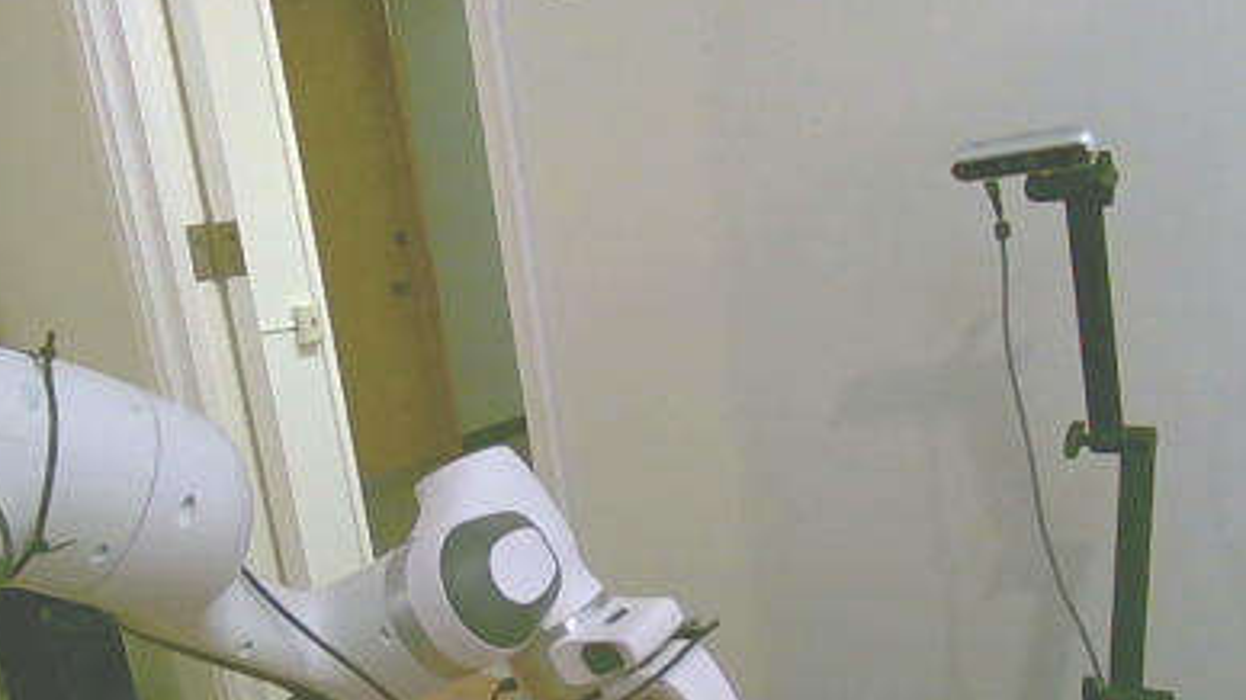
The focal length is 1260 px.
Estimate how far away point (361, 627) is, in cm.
79.1
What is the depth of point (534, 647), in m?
0.855
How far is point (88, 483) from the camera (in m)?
0.555
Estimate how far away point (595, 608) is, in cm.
86.7
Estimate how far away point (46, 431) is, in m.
0.542
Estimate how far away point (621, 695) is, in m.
0.861
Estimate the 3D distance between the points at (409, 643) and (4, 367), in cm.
30.6
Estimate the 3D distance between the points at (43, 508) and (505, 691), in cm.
45.8
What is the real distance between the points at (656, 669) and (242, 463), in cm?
31.3
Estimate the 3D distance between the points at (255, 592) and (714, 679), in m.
0.302
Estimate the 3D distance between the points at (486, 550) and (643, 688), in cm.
15.5
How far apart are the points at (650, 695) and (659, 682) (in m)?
0.027
